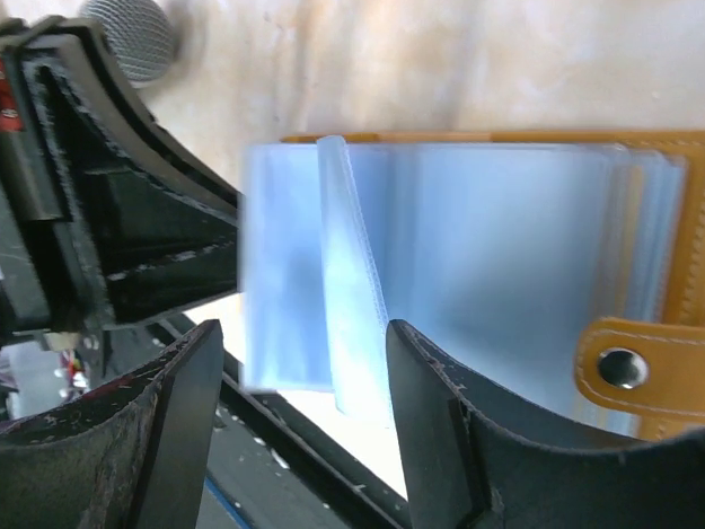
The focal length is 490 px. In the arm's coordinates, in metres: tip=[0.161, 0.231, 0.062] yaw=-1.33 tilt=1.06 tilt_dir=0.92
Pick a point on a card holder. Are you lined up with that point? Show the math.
Card holder: pixel (704, 351)
Where the gripper would land if lowered vertically: (336, 321)
Offset right in the picture ≈ 0.092 m
Offset up in the picture ≈ 0.007 m, after correcting for the viewing angle (in raw pixels, the point is below the landing spot)
Picture right, in the arm's axes = (cos(yaw), sin(yaw)) = (cos(-1.33), sin(-1.33)) = (0.238, -0.971)
Picture up, in the arm's axes = (-sin(yaw), cos(yaw)) = (0.971, 0.238)
Move = offset right × picture right + offset up × picture up = 0.092 × (0.238, -0.971) + 0.007 × (0.971, 0.238) = (0.029, -0.088) m
Target = tip + move = (0.161, 0.231) + (0.029, -0.088) = (0.190, 0.143) m
Distance to move = √(0.029² + (-0.088)²) = 0.093 m
Lined up (within 0.02 m)? 0.093 ≥ 0.02, so no
